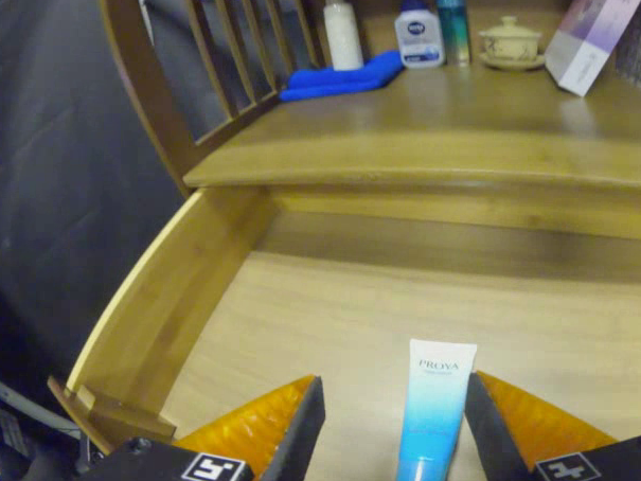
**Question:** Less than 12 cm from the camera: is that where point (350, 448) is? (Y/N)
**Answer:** N

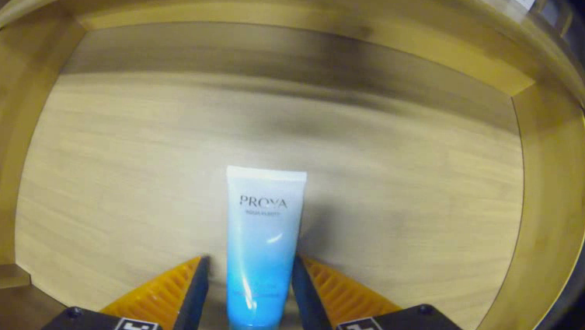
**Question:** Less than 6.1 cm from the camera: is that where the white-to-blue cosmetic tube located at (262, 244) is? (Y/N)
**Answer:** N

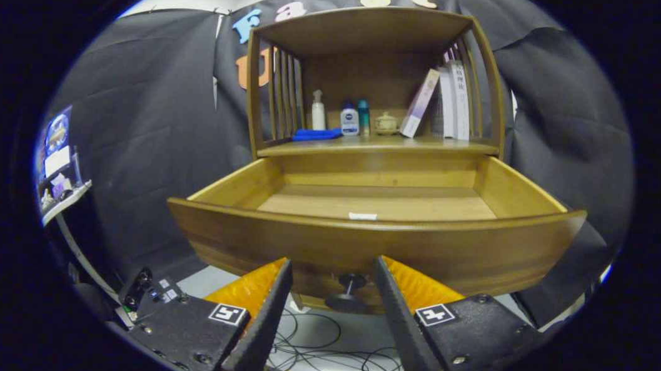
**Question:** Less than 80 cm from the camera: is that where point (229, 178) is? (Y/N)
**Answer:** Y

